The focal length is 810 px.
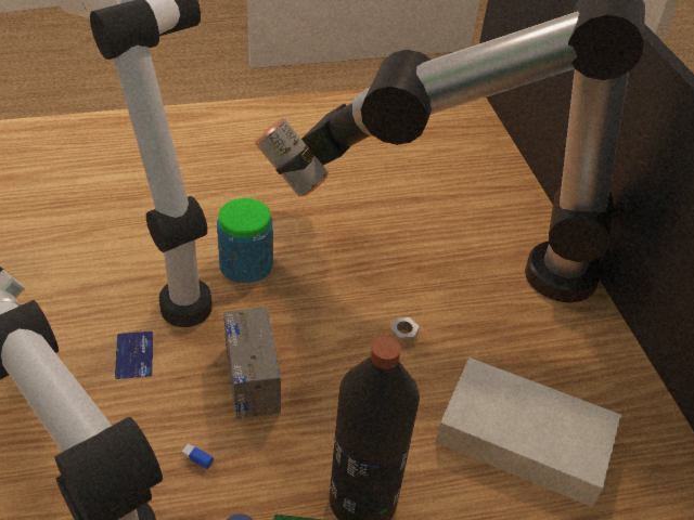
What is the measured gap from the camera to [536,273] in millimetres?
1323

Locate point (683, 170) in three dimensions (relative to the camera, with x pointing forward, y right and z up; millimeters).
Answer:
(1116, 453, 121)

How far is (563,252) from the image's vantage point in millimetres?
1265

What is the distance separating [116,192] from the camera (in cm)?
145.1

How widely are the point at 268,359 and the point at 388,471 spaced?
0.834 feet

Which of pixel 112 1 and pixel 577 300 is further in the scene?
pixel 577 300

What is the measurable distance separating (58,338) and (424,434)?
0.564m

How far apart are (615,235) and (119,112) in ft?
3.217

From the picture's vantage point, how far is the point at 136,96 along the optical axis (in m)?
1.025

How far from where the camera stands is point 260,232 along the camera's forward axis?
4.079ft

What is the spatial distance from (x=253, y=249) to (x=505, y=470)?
1.615ft

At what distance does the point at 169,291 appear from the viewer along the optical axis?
1.217 meters

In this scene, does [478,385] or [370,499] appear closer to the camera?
[370,499]

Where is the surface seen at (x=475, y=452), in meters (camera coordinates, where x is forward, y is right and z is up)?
(1.096, 0.172, -0.258)

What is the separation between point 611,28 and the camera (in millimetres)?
1009

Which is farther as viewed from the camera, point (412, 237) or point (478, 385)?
point (412, 237)

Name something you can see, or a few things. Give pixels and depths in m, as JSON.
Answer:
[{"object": "nut", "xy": [405, 326], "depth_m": 1.256}, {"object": "card", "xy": [133, 355], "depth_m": 1.190}, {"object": "plug", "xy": [197, 456], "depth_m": 1.061}, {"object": "box", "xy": [530, 431], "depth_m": 1.086}]

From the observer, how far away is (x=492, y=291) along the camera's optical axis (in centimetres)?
133.3
